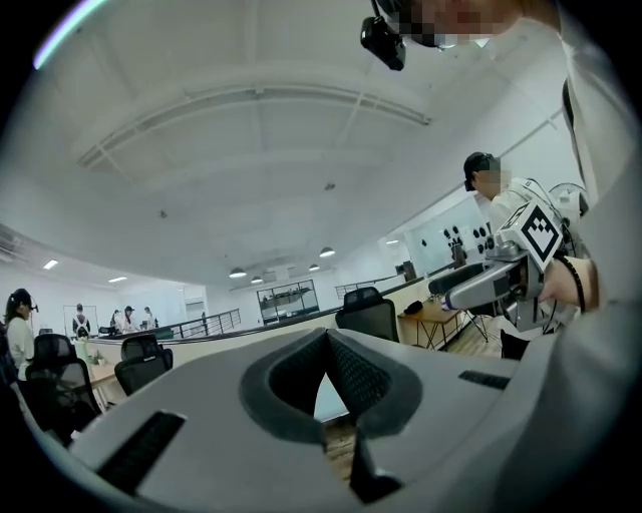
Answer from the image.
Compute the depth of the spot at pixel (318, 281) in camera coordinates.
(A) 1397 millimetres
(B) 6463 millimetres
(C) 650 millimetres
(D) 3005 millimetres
(B)
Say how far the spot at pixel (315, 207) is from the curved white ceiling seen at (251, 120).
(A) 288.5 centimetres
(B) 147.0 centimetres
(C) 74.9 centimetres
(A)
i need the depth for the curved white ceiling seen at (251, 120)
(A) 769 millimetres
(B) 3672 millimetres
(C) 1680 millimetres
(C)
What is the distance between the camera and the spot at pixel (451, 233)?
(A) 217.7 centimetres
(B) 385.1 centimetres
(B)
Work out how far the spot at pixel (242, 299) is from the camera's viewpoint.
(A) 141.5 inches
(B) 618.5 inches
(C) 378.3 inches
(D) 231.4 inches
(D)
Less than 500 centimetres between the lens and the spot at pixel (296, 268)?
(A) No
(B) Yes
(A)
